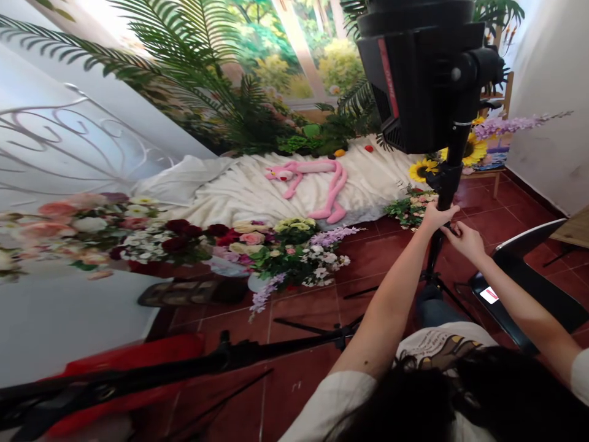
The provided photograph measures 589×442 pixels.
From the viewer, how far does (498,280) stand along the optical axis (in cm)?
24.7

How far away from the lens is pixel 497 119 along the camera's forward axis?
55.5 centimetres

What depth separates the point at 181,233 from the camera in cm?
142.9

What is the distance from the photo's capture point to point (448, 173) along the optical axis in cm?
24.2

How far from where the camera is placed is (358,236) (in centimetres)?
209.0

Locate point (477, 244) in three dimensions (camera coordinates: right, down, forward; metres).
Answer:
(0.352, 0.072, 0.306)

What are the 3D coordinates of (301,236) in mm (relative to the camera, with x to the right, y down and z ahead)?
(36, 141, 1527)

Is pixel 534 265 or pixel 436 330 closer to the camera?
pixel 436 330

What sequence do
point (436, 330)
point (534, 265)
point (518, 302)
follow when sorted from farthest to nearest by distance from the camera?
point (534, 265), point (436, 330), point (518, 302)

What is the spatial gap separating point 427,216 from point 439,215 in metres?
0.034

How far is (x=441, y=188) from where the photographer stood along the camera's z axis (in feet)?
0.905

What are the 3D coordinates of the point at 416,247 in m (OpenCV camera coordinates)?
(0.203, 0.070, 0.330)

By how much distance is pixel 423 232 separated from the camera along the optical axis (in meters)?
0.352

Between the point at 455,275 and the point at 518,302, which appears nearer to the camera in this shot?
the point at 518,302

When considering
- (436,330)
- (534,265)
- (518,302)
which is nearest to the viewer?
(518,302)

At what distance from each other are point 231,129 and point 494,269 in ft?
10.986

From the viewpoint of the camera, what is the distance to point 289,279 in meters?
1.508

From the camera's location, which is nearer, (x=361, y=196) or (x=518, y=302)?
(x=518, y=302)

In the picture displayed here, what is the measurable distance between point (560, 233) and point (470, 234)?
4.819 feet

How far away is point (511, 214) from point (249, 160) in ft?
10.174

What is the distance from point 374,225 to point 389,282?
68.29 inches

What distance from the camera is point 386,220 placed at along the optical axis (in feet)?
6.032

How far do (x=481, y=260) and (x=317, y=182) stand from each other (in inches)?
71.06
